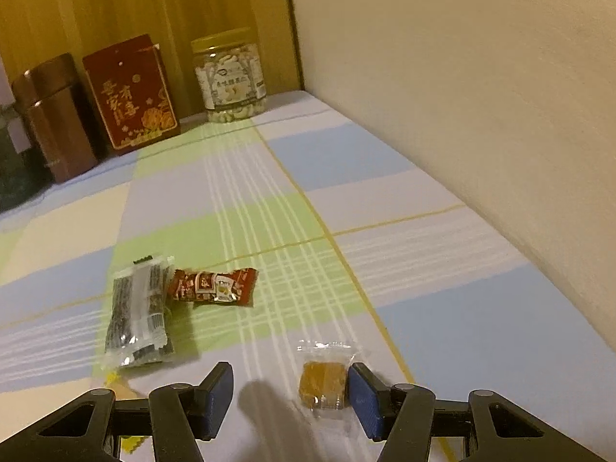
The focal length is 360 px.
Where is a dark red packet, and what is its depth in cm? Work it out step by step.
Position in the image: (230, 288)
Edges: (169, 286), (253, 286)
Size in pixels = 253 - 169 = 84 px
Real size ≈ 5.4 cm
Distance from the camera = focal length * real size / size in pixels = 360 * 5.4 / 84 = 23.1 cm
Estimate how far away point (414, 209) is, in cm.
26.9
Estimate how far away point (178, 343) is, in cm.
20.8
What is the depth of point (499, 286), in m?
0.20
